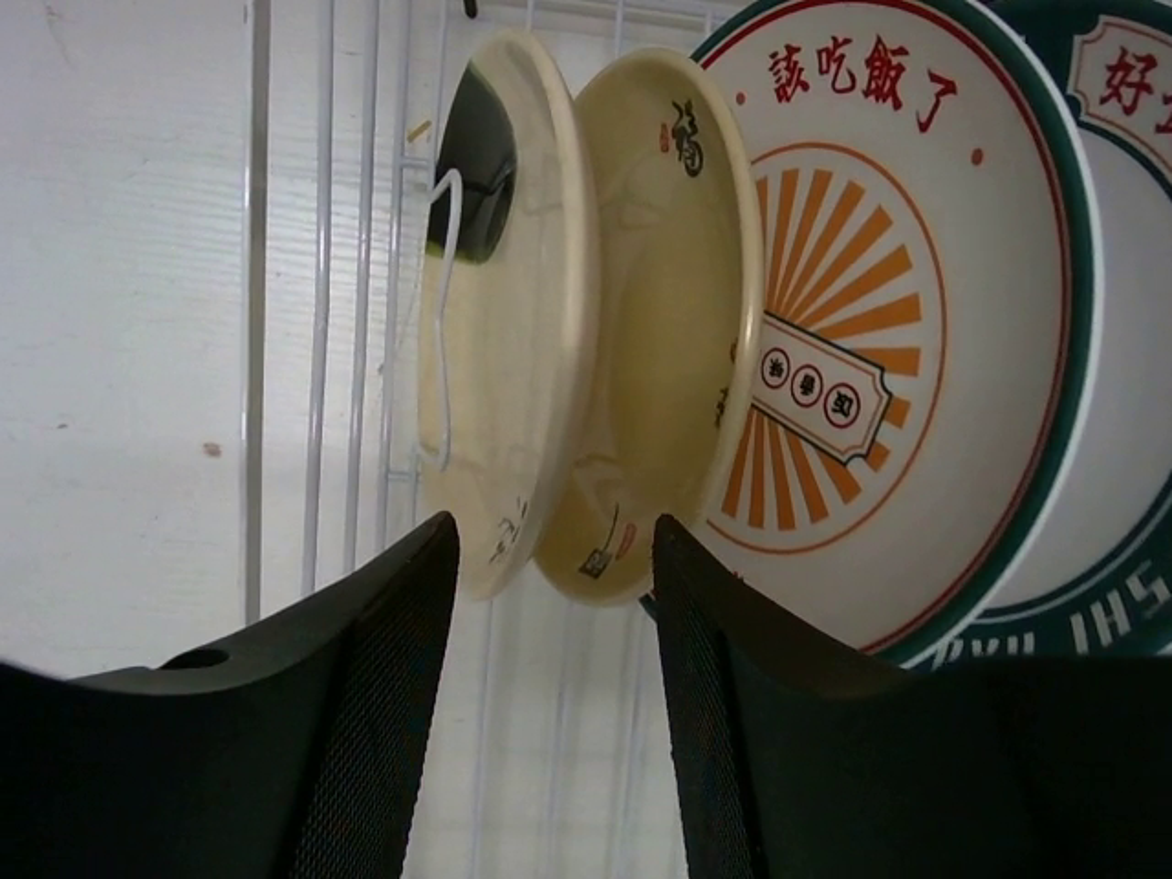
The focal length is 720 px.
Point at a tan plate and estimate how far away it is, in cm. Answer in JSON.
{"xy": [678, 196], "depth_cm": 18.2}
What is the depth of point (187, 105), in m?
0.26
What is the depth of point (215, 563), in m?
0.28
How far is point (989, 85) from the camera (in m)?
0.14
